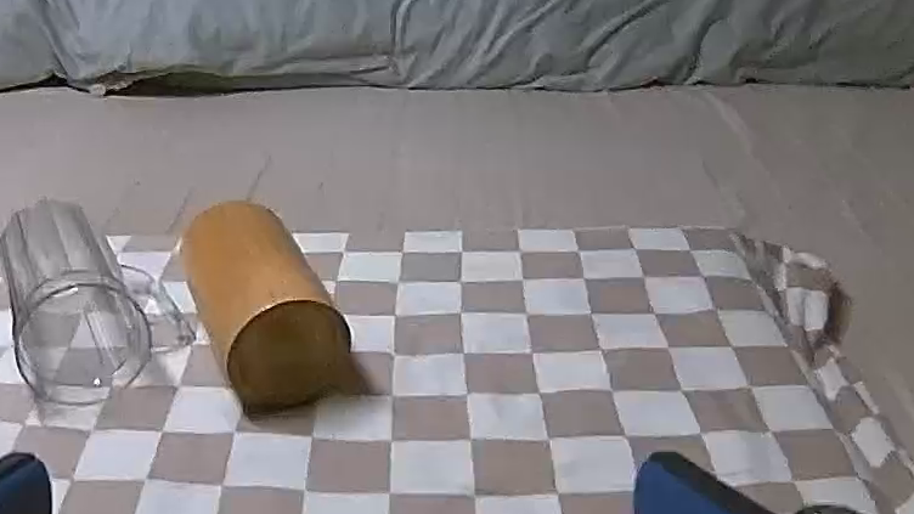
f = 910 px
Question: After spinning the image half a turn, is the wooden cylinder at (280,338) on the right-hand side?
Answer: yes

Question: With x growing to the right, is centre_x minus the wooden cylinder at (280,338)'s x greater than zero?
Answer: yes

